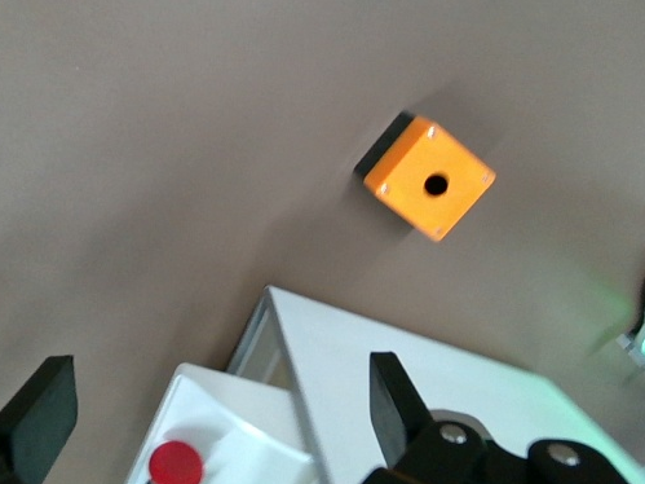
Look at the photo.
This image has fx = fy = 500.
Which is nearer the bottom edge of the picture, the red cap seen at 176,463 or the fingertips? The red cap seen at 176,463
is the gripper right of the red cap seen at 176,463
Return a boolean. True
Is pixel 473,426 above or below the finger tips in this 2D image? Below
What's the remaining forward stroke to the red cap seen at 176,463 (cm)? 15.8 cm
